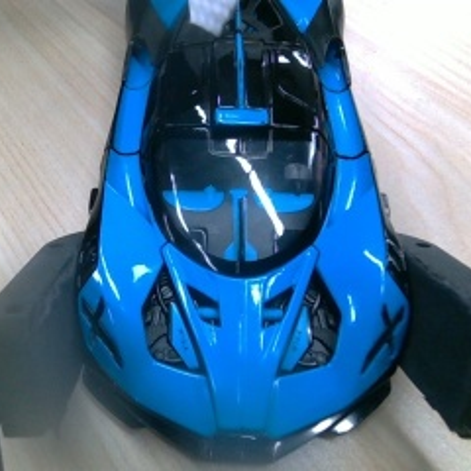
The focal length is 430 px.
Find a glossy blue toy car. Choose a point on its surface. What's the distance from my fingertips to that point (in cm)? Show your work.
Where the fingertips would meet: pixel (229, 259), depth ~ 11.2 cm
Glossy blue toy car: pixel (244, 309), depth ~ 7.4 cm
Forward = object depth - fingertip depth = 7.4 - 11.2 = -3.8 cm
Right of the fingertips ~ 0.0 cm
Down from the fingertips ~ 0.6 cm
Distance = sqrt(forward**2 + right**2 + down**2) = sqrt((-3.8)**2 + 0.0**2 + 0.6**2) = 3.8 cm
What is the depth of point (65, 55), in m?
0.157
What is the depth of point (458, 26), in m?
0.163
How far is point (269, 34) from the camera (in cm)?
9.6
